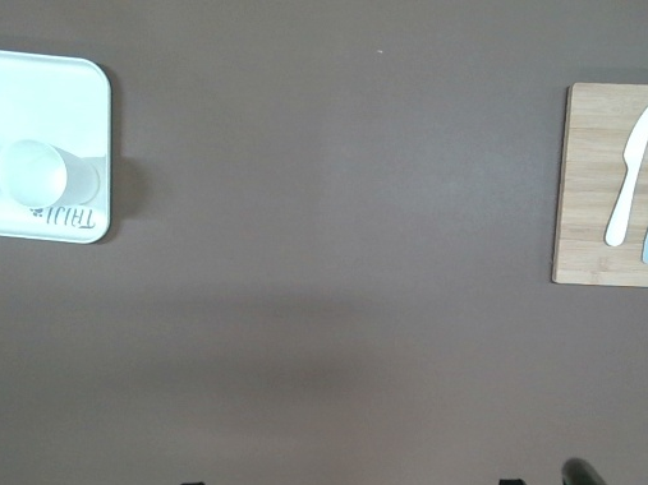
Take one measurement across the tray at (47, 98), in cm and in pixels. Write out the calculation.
True size ≈ 22.2 cm
Edge pixels: (42, 55), (42, 239)
Apparent size = 239 − 55 = 184 px
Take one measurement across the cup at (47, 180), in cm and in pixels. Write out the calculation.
True size ≈ 6.8 cm
Edge pixels: (47, 144), (47, 206)
Apparent size = 206 − 144 = 62 px
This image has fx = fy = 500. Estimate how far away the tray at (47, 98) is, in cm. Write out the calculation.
Depth = focal length × true size / apparent size = 500 × 22.2 / 184 = 60.3 cm
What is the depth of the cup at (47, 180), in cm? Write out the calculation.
Depth = focal length × true size / apparent size = 500 × 6.8 / 62 = 54.8 cm
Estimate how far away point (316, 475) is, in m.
0.68
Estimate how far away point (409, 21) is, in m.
0.58
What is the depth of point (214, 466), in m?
0.68
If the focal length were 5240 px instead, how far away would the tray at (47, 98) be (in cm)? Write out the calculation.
Depth = focal length × true size / apparent size = 5240 × 22.2 / 184 = 632.2 cm
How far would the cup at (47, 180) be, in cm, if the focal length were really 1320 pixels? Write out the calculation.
Depth = focal length × true size / apparent size = 1320 × 6.8 / 62 = 144.8 cm
